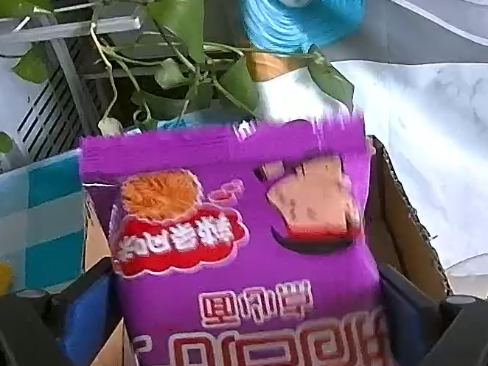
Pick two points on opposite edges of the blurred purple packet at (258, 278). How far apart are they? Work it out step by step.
Physical span ≈ 5.6 cm
Edge pixels: (120, 299), (375, 262)
Apparent span = √((375 − 120)² + (299 − 262)²) = 258 px
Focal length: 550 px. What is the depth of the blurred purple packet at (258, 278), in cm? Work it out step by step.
Distance = focal length × physical span ÷ apparent span = 550 × 5.6 ÷ 258 = 11.9 cm
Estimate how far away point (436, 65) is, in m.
0.45
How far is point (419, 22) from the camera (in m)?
0.42
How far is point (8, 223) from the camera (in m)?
0.46
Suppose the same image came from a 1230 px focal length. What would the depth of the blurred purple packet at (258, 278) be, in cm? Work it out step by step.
Distance = focal length × physical span ÷ apparent span = 1230 × 5.6 ÷ 258 = 26.7 cm
